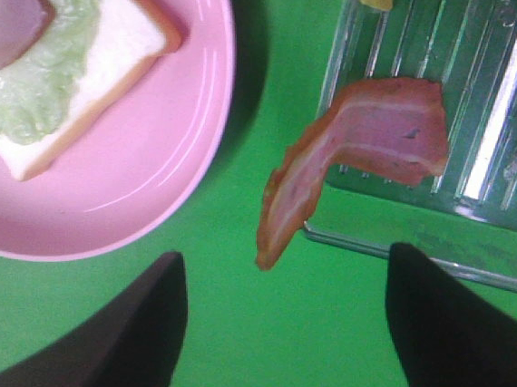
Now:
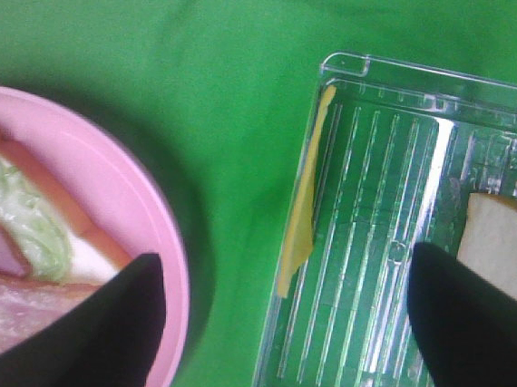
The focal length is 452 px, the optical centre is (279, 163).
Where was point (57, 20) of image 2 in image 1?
out of view
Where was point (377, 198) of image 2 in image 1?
out of view
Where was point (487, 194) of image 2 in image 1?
out of view
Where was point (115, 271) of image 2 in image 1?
[149, 24]
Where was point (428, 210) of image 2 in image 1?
out of view
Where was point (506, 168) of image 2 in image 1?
out of view
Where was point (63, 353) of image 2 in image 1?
on the gripper
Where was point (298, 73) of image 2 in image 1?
out of view
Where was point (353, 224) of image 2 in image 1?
out of view
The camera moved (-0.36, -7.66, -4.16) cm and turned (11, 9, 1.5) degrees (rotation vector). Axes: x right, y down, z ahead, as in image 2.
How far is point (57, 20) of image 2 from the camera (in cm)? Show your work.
In image 1: out of view, so can't triangulate
Estimated depth ≈ 24.4 cm
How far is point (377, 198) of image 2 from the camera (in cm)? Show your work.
In image 1: out of view, so can't triangulate
Estimated depth ≈ 25.6 cm
